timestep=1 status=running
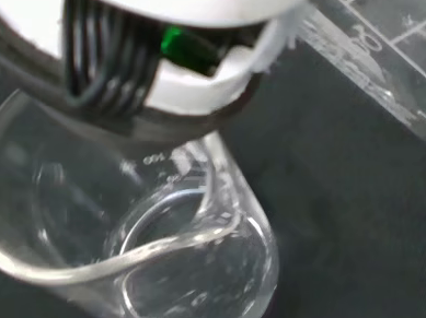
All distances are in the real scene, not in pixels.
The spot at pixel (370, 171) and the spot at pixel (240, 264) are 0.062 m apart.
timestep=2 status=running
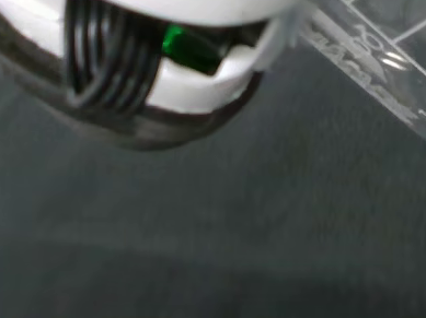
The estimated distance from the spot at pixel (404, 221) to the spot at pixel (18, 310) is 0.163 m.
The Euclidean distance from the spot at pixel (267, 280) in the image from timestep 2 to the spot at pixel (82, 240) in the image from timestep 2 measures 0.099 m.
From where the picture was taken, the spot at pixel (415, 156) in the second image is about 0.208 m away.
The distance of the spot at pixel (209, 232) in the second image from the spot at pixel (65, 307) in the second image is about 0.067 m.
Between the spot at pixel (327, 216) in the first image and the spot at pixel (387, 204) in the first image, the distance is 0.023 m.
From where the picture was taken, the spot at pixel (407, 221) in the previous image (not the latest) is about 0.244 m away.
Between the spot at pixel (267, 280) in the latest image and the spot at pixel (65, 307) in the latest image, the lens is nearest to the spot at pixel (267, 280) in the latest image.
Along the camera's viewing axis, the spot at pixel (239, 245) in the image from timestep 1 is 0.258 m out.
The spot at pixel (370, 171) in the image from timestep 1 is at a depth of 0.258 m.
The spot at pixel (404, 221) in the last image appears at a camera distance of 0.197 m.
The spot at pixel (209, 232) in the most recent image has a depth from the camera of 0.241 m.
